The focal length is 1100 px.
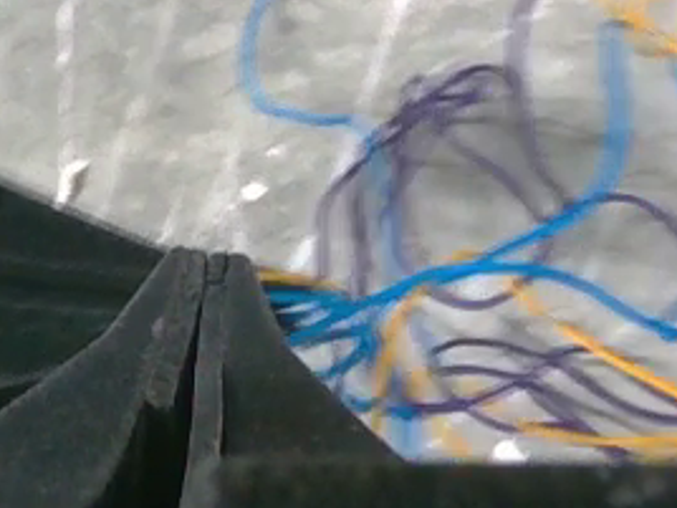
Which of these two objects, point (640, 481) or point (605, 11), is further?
point (605, 11)

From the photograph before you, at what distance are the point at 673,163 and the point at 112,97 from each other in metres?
0.187

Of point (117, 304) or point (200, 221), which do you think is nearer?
point (117, 304)

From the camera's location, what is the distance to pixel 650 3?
260 millimetres

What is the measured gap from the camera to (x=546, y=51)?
10.90 inches

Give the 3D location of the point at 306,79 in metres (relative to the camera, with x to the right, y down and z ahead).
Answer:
(-0.010, -0.051, 0.319)

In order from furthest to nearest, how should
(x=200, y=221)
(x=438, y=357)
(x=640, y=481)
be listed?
(x=200, y=221)
(x=438, y=357)
(x=640, y=481)

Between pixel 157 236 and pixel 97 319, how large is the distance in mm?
160

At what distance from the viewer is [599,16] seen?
267 millimetres

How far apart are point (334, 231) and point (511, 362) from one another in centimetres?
6.3

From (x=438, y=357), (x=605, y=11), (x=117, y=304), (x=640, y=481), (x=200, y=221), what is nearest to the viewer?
(x=640, y=481)

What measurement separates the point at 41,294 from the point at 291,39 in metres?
0.146

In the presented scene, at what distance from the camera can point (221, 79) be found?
33.7 cm

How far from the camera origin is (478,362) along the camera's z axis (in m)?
0.304

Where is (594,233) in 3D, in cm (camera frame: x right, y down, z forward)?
(6.3, -0.6, 27.9)

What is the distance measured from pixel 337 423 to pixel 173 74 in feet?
0.897

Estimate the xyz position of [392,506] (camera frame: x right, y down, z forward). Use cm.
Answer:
(0.2, 0.7, 3.4)

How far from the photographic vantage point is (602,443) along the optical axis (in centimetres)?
28.8

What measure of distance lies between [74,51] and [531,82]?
169 mm

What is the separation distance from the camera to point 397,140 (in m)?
0.306

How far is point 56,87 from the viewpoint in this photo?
378 mm

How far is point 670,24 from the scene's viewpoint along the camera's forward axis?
259mm
